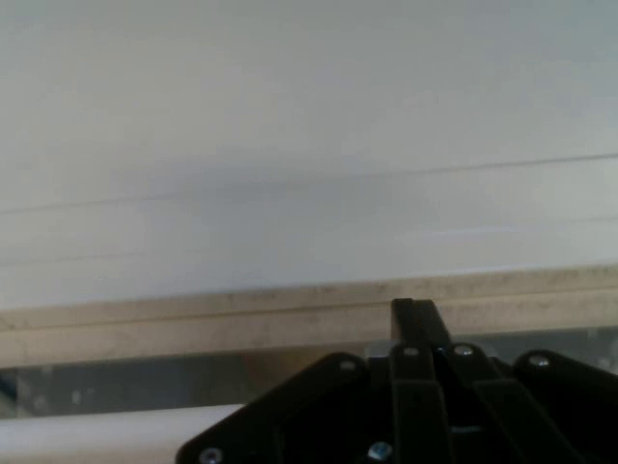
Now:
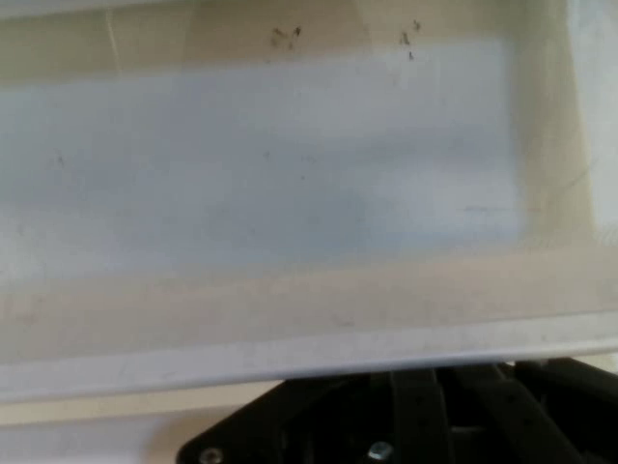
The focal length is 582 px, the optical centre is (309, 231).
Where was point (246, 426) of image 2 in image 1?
on the gripper
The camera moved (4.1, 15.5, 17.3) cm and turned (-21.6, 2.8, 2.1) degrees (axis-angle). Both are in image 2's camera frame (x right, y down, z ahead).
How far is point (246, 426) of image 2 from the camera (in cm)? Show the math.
Match in image 1: it moves with the camera, so can't triangulate
Depth by eye ≈ 11.1 cm
